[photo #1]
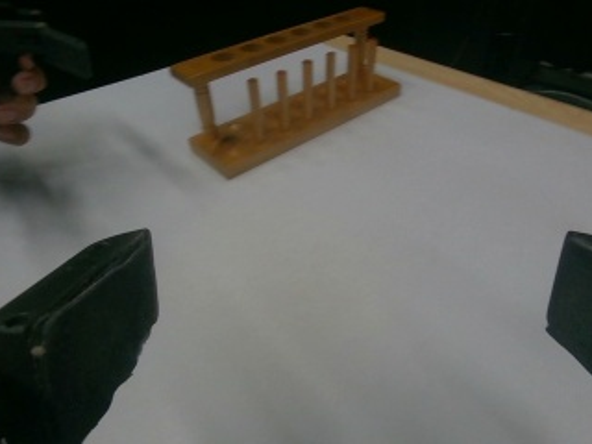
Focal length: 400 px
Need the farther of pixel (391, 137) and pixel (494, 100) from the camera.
Pixel (494, 100).
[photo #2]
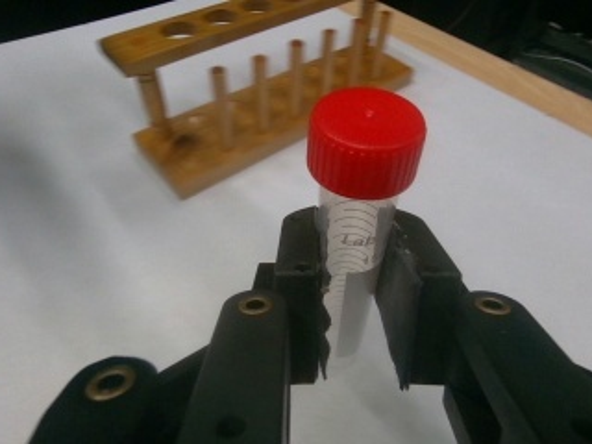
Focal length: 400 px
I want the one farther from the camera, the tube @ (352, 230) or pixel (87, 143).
Pixel (87, 143).
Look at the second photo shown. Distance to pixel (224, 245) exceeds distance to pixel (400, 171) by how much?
185 mm.
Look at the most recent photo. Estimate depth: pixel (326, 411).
187 mm.
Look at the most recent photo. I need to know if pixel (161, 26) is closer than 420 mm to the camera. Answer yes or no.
Yes.
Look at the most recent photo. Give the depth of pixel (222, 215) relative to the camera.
265 mm.
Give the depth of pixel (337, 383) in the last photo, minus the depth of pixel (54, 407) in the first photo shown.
138 mm.
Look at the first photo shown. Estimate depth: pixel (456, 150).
375 mm.
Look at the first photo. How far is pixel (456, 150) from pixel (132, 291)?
359 mm.
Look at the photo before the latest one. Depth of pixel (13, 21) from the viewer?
297 mm.
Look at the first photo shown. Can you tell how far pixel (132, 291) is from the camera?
77 mm.
